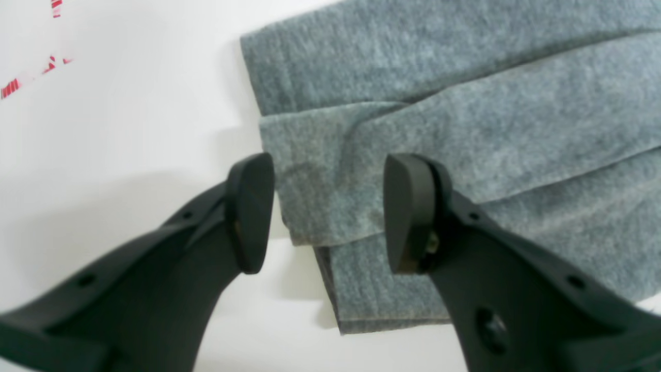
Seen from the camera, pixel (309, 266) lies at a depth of 17.4 cm.
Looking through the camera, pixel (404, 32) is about 14.9 cm away.
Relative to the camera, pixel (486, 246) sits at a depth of 6.8 cm.
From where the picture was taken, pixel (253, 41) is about 15.7 cm away.
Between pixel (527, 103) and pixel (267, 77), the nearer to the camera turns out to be pixel (527, 103).
